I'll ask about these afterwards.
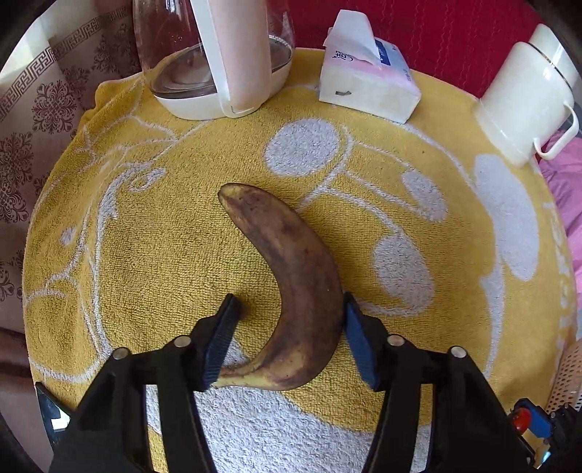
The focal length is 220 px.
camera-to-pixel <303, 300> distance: 100 mm
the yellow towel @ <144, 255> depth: 124 mm
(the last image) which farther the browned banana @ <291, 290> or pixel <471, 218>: pixel <471, 218>
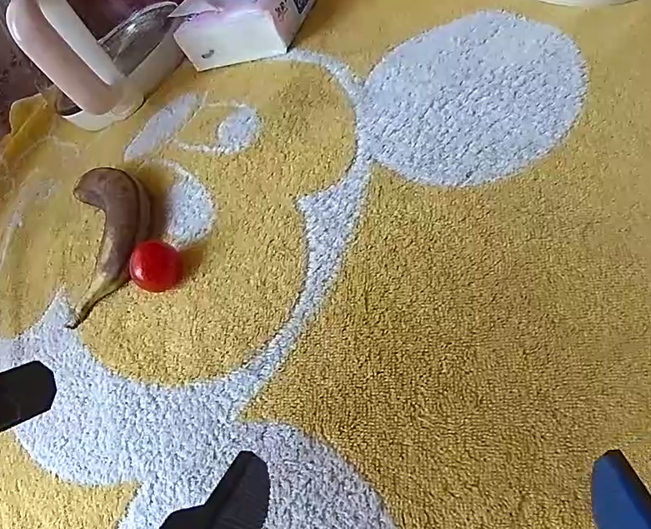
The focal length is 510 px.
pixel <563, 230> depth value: 207 mm
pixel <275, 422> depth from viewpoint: 214 mm
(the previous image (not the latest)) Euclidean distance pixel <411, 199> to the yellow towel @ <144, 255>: 186 mm
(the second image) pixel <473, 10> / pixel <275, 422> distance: 298 mm
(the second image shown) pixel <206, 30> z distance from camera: 371 mm
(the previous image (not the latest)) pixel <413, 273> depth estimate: 127 mm
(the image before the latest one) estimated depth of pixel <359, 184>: 145 mm
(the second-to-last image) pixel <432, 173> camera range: 155 mm
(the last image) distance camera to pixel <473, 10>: 323 mm
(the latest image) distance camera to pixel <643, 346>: 167 mm
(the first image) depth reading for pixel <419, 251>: 131 mm
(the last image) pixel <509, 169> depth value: 236 mm
